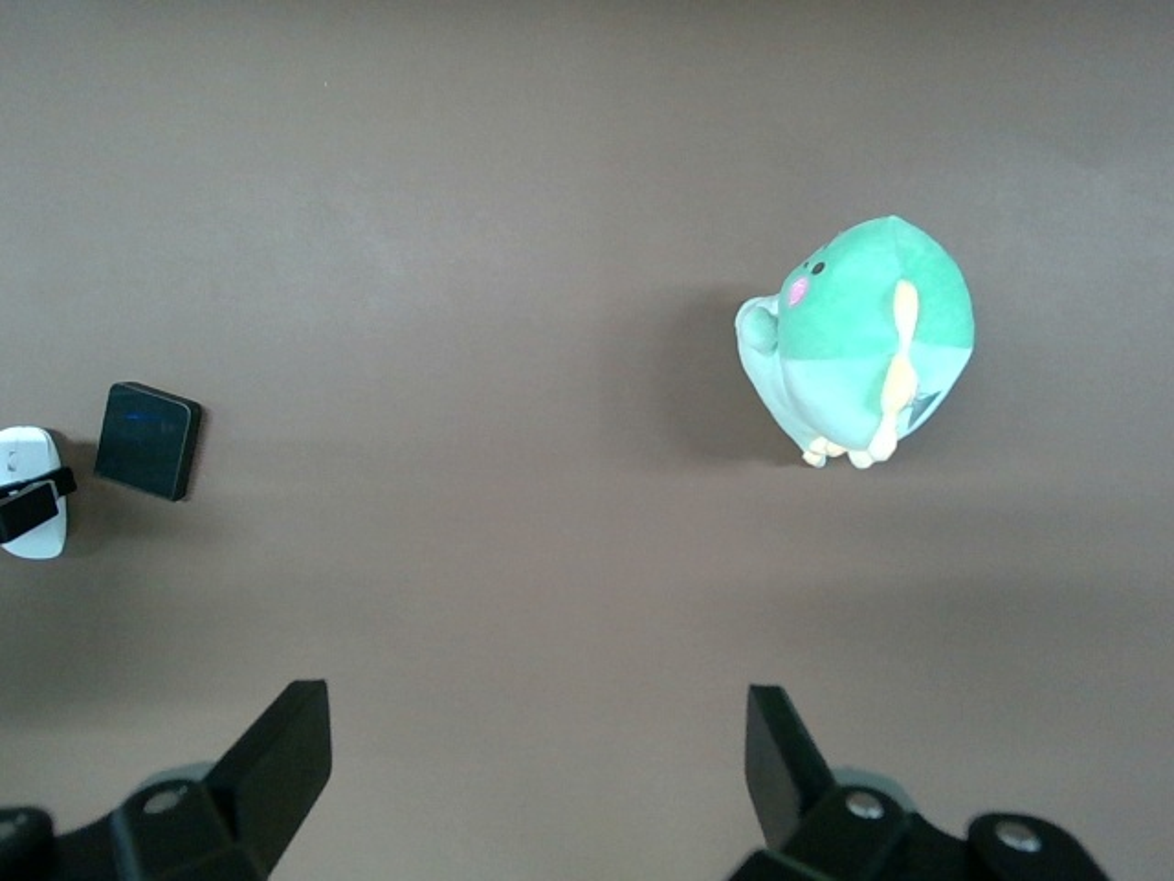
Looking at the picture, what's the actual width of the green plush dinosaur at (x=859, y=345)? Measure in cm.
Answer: 10.8 cm
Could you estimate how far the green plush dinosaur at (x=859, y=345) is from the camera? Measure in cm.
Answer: 36.9 cm
